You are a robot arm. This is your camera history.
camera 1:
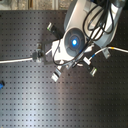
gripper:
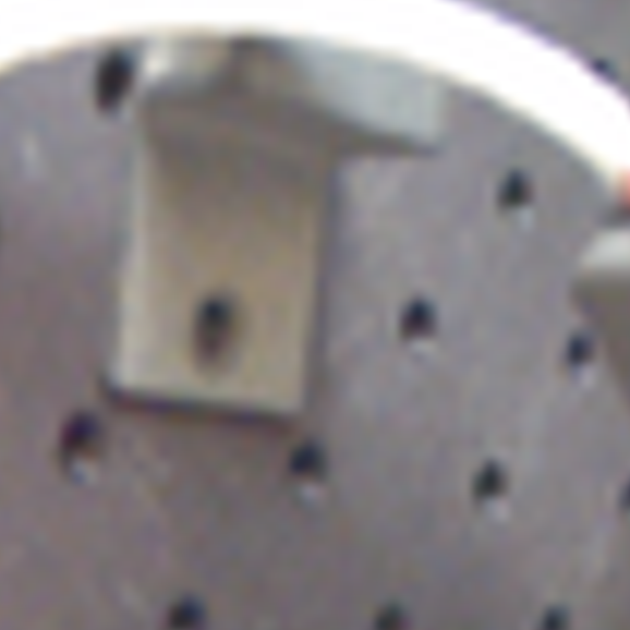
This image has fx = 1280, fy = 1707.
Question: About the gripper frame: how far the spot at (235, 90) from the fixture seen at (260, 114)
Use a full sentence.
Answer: The estimated distance from the fixture seen at (260, 114) to the spot at (235, 90) is 0.8 cm.

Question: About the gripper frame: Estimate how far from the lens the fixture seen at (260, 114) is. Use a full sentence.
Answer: The fixture seen at (260, 114) has a depth from the camera of 15.4 cm.

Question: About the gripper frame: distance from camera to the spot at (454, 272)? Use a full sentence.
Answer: Seen from the camera, the spot at (454, 272) lies at a depth of 19.3 cm.

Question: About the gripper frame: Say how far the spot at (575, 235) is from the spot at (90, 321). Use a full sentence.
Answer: Measured point to point, the spot at (575, 235) and the spot at (90, 321) are 8.7 cm apart.

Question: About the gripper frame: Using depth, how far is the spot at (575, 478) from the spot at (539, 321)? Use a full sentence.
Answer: The distance of the spot at (575, 478) from the spot at (539, 321) is about 2.2 cm.

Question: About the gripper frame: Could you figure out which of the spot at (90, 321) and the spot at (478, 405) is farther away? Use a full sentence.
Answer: Comparing how far the spot at (90, 321) and the spot at (478, 405) are from the camera, the farther is the spot at (478, 405).

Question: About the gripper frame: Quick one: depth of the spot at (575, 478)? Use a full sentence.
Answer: The distance between the camera and the spot at (575, 478) comes out to 20.9 cm.

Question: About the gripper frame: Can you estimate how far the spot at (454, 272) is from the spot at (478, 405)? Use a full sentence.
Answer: The 3D distance between the spot at (478, 405) and the spot at (454, 272) comes to 1.6 cm.

